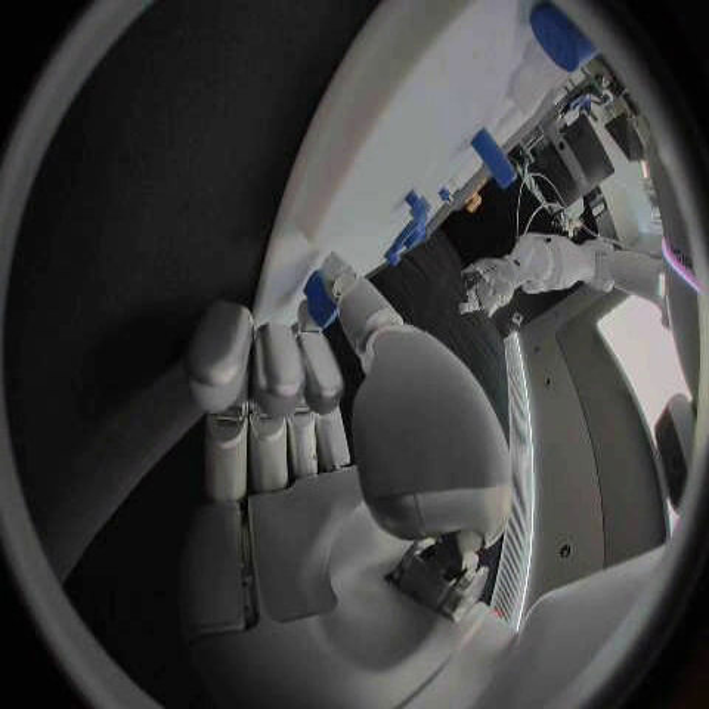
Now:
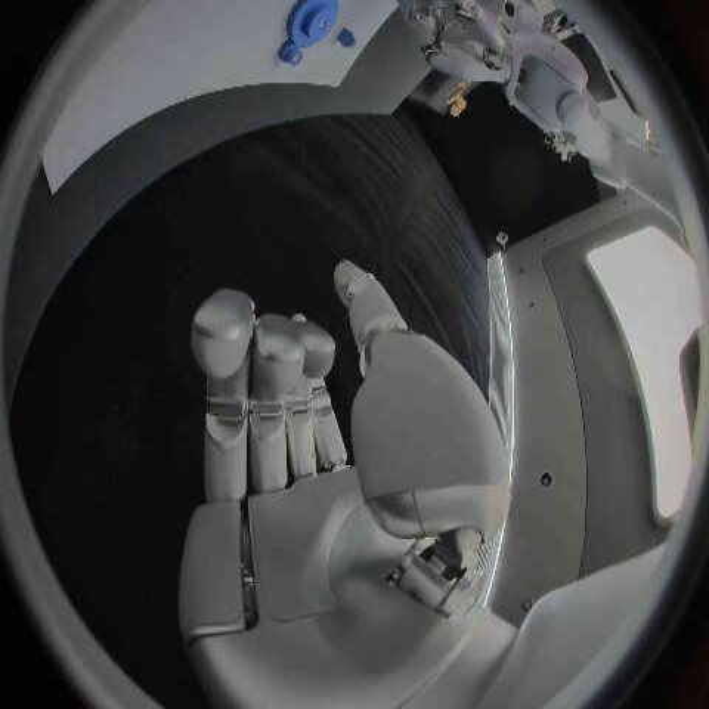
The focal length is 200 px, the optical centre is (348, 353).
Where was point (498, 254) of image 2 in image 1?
[514, 335]
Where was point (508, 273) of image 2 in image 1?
[524, 353]
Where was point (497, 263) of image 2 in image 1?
[513, 344]
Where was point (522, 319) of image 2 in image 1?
[538, 397]
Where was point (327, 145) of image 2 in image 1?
hidden
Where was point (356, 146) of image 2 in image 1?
hidden
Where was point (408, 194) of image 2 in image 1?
[433, 291]
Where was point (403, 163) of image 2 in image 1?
[428, 261]
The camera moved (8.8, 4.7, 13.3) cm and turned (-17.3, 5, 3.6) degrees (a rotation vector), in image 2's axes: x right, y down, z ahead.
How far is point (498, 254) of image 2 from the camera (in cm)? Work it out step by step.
Match in image 1: (514, 335)
Lens distortion: too large to triangulate
Depth by eye ≈ 230.8 cm
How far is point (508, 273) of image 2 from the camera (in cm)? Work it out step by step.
Match in image 1: (524, 353)
Lens distortion: too large to triangulate
Depth by eye ≈ 209.3 cm
